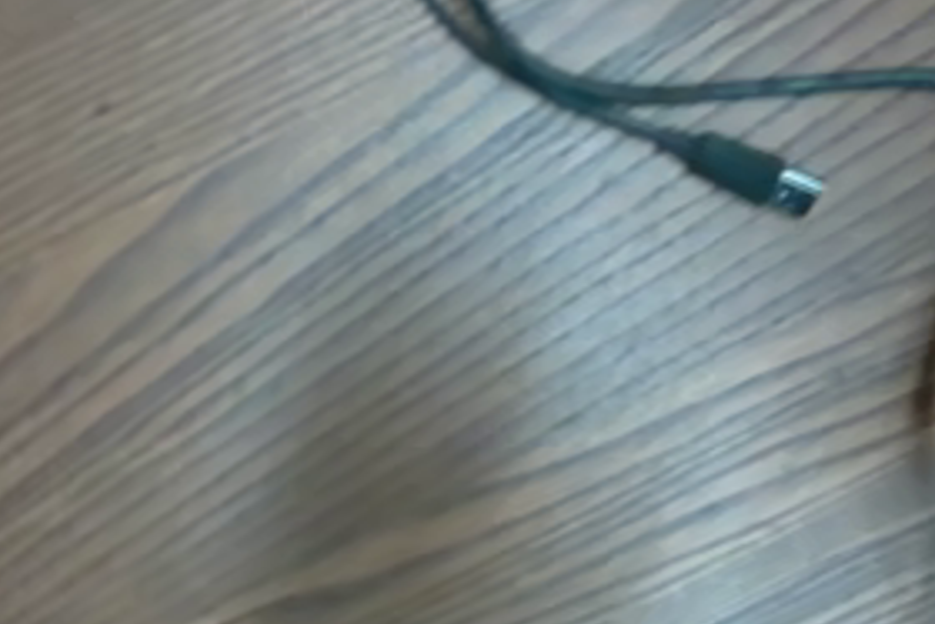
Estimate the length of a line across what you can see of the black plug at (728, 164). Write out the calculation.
Real size ~ 4.7 cm
Edges: (670, 143), (817, 198)
Apparent size = sqrt((817 - 670)**2 + (198 - 143)**2) = 157 px
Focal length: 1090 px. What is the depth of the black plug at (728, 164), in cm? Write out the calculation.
Depth = focal length * real size / apparent size = 1090 * 4.7 / 157 = 32.6 cm
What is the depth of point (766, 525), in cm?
33.5
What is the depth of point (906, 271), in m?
0.330
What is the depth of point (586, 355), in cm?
33.1
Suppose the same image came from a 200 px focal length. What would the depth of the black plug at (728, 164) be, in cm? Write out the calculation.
Depth = focal length * real size / apparent size = 200 * 4.7 / 157 = 6.0 cm
